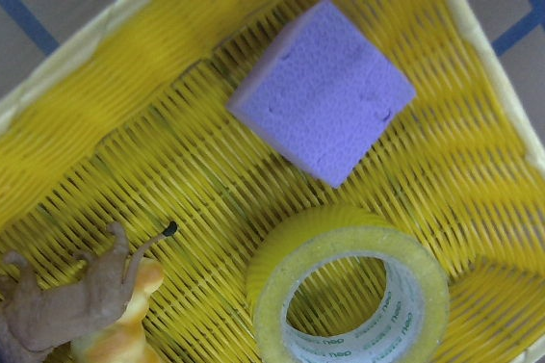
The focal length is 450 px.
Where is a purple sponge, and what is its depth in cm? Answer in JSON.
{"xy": [324, 92], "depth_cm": 19.1}
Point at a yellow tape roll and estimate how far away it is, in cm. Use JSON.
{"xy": [342, 226], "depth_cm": 22.7}
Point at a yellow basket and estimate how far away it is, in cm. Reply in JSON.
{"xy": [74, 145], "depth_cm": 23.3}
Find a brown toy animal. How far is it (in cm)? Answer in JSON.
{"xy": [45, 318], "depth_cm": 22.4}
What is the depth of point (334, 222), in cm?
23.4
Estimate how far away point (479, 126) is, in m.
0.228
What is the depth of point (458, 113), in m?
0.233
